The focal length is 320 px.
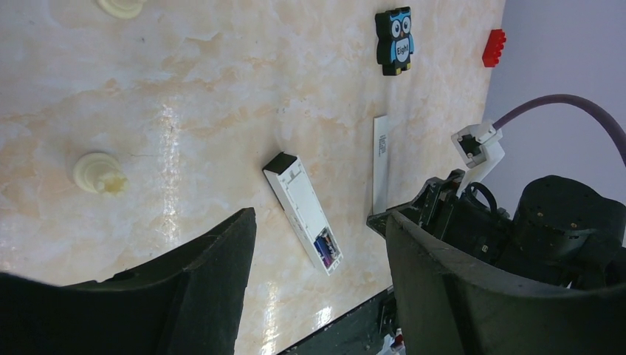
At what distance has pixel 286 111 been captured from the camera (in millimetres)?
289

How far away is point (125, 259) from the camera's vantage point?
0.706 feet

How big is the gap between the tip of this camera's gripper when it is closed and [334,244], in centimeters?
20.8

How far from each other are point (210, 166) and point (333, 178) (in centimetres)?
15.2

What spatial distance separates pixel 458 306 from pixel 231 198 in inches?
8.75

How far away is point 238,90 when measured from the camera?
250mm

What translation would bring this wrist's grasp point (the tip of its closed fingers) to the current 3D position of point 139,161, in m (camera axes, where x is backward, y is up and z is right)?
(-0.059, 0.030, -0.118)

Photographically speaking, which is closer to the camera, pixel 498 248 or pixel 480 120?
pixel 498 248

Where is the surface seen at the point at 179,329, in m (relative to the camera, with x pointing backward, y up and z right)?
(-0.071, -0.034, -0.031)

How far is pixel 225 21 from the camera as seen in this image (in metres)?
0.23

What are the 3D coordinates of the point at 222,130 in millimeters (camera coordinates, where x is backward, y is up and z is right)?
(-248, 37, -74)

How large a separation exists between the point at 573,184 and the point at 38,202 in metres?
0.38

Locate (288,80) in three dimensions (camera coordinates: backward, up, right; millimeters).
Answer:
(-284, 86, -27)

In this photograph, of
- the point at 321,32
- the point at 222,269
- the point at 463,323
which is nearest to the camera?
the point at 463,323

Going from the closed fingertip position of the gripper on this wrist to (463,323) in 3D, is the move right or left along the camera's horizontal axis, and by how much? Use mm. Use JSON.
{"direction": "right", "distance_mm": 31}

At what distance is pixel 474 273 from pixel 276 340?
1.056ft

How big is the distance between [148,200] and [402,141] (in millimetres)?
343

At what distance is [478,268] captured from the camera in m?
0.08

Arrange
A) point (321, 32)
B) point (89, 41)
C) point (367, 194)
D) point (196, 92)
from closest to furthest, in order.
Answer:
point (89, 41) → point (196, 92) → point (321, 32) → point (367, 194)

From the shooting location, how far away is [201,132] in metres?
0.24

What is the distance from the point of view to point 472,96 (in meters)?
0.62

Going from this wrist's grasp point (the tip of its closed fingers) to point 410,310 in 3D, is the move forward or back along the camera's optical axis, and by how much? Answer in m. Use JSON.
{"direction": "back", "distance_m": 0.043}

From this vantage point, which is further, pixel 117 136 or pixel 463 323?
pixel 117 136

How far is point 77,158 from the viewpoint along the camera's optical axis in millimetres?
183

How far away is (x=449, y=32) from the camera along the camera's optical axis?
1.608 feet

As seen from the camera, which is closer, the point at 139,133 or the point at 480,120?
the point at 139,133

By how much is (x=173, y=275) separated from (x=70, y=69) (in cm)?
16.4
